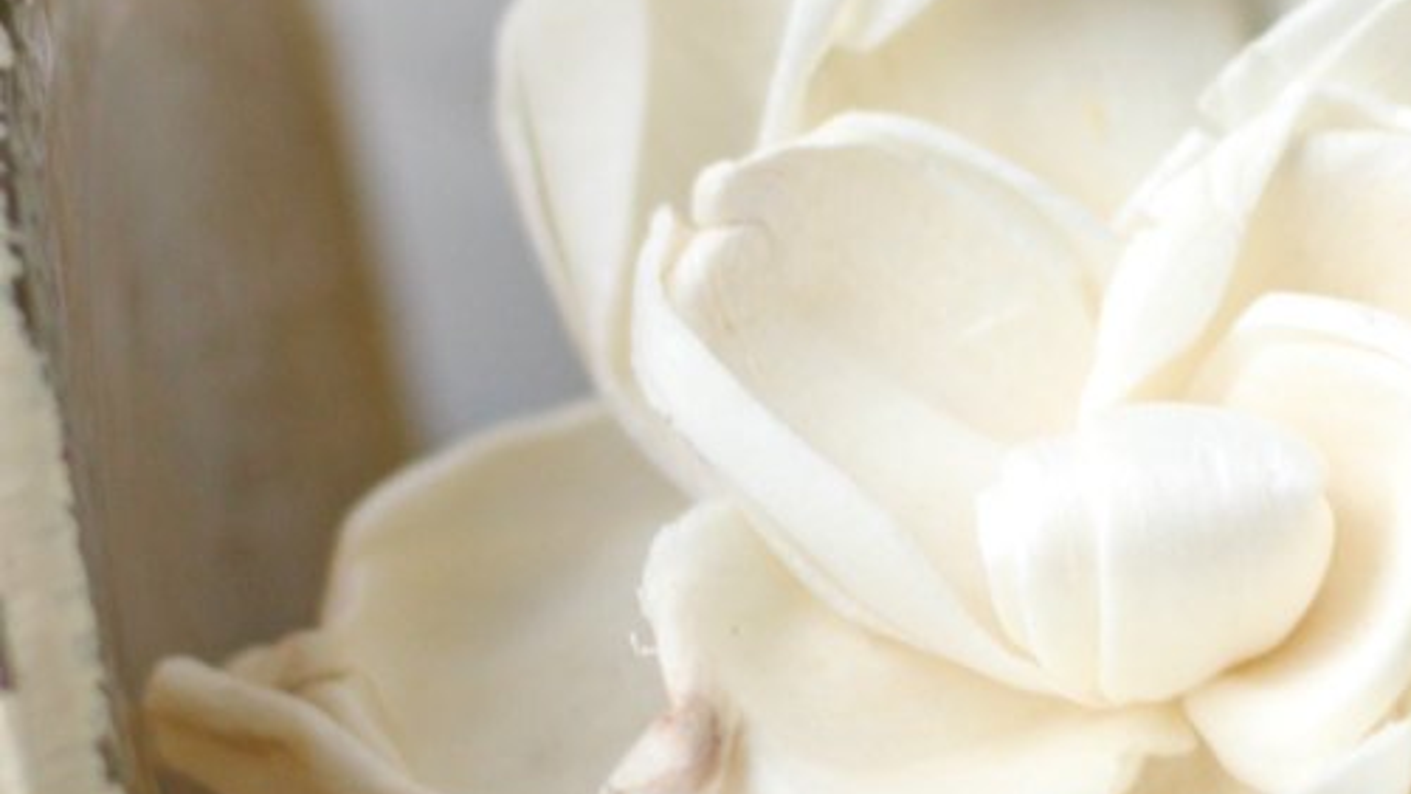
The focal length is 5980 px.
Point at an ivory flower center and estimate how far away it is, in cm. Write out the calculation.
Location: (1156, 550)
Opposite edges: (989, 592), (1327, 499)
Apparent size = sqrt((1327 - 989)^2 + (592 - 499)^2) = 351 px
Real size: about 1.4 cm
Depth = focal length * real size / apparent size = 5980 * 1.4 / 351 = 23.9 cm
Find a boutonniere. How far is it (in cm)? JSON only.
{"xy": [1316, 291], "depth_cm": 25.2}
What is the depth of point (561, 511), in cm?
26.7
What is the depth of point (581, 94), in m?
0.263
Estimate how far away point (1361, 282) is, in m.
0.251
